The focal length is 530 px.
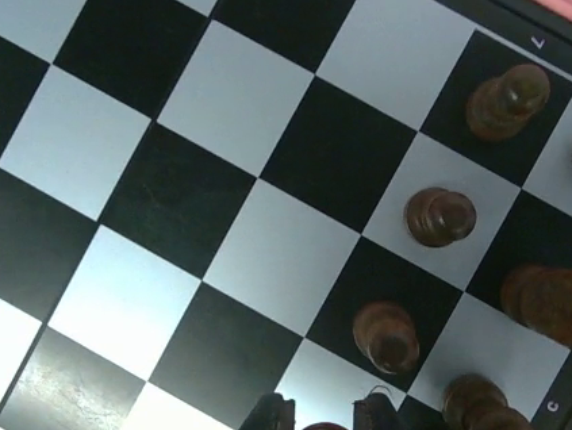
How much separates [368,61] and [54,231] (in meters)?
0.10

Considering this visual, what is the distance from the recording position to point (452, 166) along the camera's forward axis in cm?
14.0

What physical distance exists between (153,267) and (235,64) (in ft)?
0.19

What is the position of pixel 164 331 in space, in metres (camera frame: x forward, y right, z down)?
(0.145, -0.033, 0.032)

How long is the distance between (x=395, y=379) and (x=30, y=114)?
0.12 metres

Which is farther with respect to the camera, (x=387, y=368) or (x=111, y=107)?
(x=111, y=107)

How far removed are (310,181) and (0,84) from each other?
8.9 centimetres

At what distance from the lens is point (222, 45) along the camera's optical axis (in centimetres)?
14.6

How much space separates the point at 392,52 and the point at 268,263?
0.215 ft

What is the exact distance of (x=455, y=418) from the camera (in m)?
0.13

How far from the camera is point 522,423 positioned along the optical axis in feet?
0.36

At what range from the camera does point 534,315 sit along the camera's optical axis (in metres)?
0.12

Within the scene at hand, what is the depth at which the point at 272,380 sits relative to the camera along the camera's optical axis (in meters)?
0.14

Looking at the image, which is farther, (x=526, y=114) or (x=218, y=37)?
(x=218, y=37)

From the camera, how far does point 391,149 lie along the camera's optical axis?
0.14m

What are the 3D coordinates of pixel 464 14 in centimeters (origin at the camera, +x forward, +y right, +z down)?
(14.1, 4.8, -5.4)

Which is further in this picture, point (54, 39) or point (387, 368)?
point (54, 39)

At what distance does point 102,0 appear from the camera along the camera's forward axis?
0.489 ft

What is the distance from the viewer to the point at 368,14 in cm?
14.3

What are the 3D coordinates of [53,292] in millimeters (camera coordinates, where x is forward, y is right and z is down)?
(148, -63, 21)

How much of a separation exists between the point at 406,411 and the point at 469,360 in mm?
22
